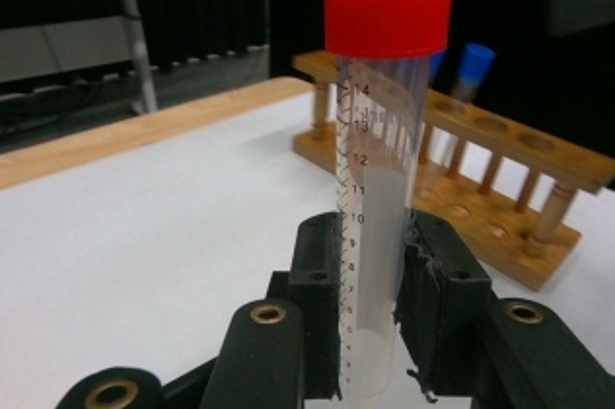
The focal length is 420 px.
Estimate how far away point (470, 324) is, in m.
0.077
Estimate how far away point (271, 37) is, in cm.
140.2
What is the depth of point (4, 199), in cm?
30.5
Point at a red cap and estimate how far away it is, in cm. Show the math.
Pixel: (388, 24)
Opposite edges: (325, 30), (448, 30)
Apparent span = 448 - 325 = 123 px
Real span ≈ 1.9 cm
Distance from the camera = focal length × real span / apparent span = 420 × 1.9 / 123 = 6.5 cm
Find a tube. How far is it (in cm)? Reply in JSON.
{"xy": [376, 234], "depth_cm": 8.1}
